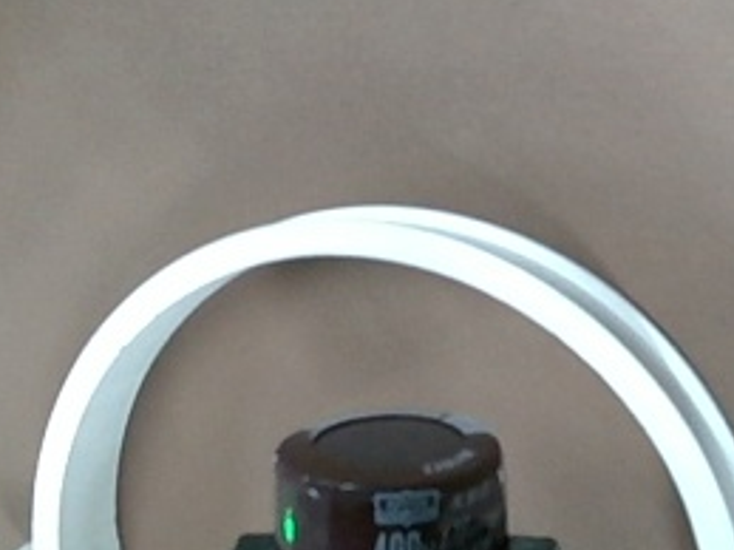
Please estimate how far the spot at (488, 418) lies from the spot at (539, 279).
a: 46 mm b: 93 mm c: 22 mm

a: 46 mm

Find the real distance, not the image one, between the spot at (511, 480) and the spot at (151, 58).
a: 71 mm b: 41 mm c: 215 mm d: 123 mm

d: 123 mm

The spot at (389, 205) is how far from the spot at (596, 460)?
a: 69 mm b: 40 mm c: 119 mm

a: 69 mm

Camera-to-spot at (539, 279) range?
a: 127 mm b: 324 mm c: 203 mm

c: 203 mm

